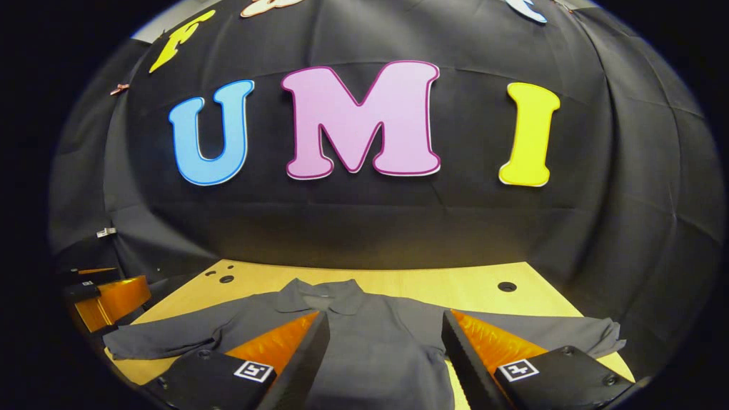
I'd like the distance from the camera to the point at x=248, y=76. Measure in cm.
~48.0 centimeters.
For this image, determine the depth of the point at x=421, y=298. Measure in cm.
~57.4 centimeters.
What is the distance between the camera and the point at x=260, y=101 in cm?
~51.8 centimeters.
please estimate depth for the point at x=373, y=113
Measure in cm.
~51.8 centimeters.
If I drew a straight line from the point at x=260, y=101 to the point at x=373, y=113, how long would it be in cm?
~31.0 centimeters.
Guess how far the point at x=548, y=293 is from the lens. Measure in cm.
~47.9 centimeters.
